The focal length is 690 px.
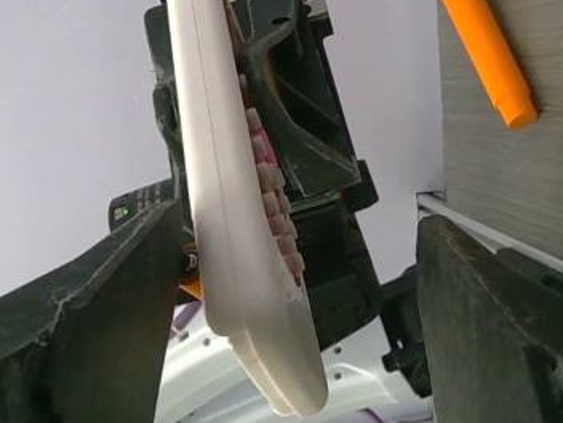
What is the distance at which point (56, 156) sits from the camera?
740 mm

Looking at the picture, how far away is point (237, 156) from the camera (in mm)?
165

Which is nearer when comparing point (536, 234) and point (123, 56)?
point (536, 234)

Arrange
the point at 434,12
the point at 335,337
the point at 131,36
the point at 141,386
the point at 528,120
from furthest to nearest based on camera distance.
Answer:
the point at 434,12
the point at 131,36
the point at 528,120
the point at 335,337
the point at 141,386

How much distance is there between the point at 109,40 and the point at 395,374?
1.498 ft

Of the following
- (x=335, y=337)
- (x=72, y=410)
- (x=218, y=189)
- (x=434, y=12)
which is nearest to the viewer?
(x=72, y=410)

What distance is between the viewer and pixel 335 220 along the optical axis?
358mm

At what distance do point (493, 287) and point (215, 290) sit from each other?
6.8 centimetres

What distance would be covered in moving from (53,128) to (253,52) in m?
0.571

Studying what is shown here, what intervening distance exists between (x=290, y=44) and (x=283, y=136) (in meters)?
0.065

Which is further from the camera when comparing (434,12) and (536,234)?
(434,12)

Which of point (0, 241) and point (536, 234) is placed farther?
point (0, 241)

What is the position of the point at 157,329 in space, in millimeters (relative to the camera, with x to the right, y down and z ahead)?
(-23, 22, 132)

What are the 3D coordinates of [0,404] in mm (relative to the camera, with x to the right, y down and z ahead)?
(-26, 18, 66)

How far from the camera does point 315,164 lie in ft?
0.766

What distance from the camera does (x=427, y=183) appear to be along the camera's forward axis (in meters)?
0.819

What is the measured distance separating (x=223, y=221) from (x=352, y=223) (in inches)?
9.83

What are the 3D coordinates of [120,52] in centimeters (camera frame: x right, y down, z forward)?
(-17.0, -16.9, 72.7)

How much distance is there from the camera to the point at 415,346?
1.562 ft

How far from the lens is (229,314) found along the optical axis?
0.148 meters

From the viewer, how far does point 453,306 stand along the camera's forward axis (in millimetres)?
112

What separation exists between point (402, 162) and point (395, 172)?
1.4 cm

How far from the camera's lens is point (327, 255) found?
0.383 metres
